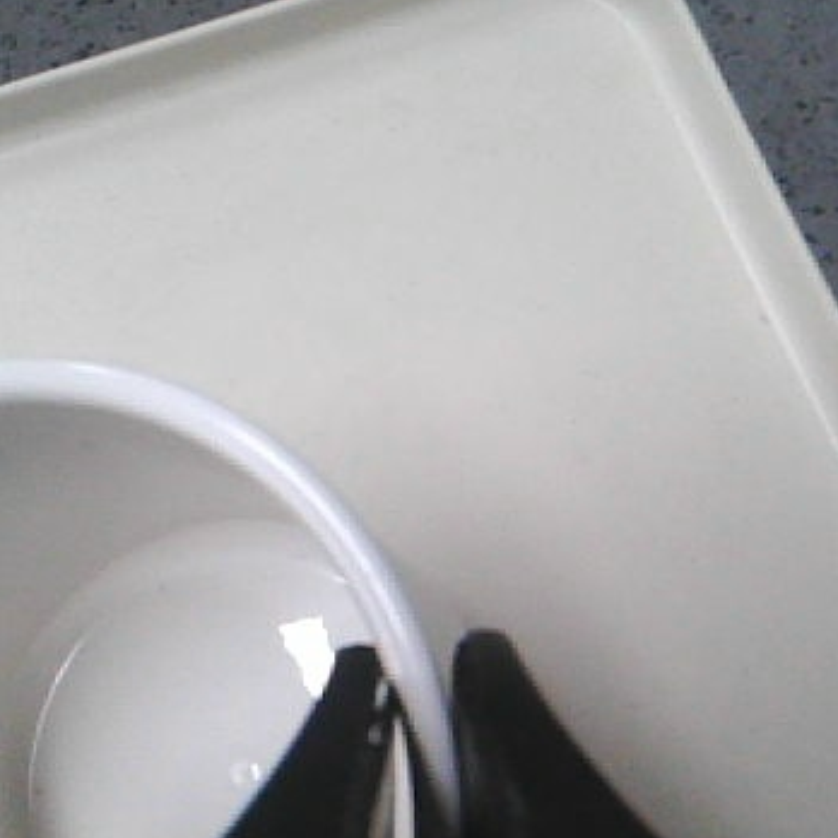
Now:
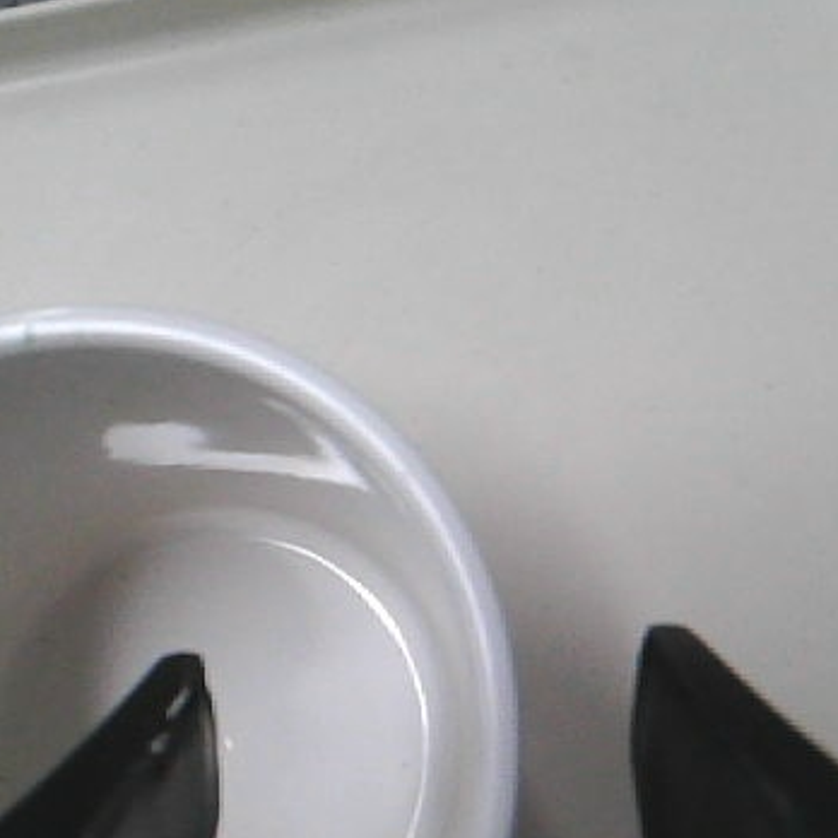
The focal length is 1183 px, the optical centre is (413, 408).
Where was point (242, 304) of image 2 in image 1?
[131, 360]
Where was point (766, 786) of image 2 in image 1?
on the gripper
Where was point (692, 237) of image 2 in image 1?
[514, 253]
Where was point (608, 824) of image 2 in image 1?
hidden
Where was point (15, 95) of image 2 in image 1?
out of view
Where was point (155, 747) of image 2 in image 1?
on the gripper
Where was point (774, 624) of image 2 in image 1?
[620, 573]
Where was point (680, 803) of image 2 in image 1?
on the gripper
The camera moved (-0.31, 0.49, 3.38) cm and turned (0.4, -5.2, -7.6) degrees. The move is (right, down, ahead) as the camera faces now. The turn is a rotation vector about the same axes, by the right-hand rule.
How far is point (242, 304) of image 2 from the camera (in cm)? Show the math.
In image 1: (131, 360)
Lens distortion: small
Without the rotation = (131, 360) rotated by (-0.4, 5.2, 7.6) degrees = (250, 340)
Shift in y = 340 - 304 = 36 px
Pixels from centre = 340 - 408 = -68 px
Depth = (focal length * move down - pixels from centre * move ahead) / shift = (1183 * 0.49 - (-68) * 3.38) / 36 = (579.67 - (-229.84)) / 36 = 809.51 / 36 = 22.5 cm
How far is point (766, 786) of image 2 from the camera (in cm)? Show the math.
In image 1: it moves with the camera, so can't triangulate
Estimated depth ~ 8.4 cm
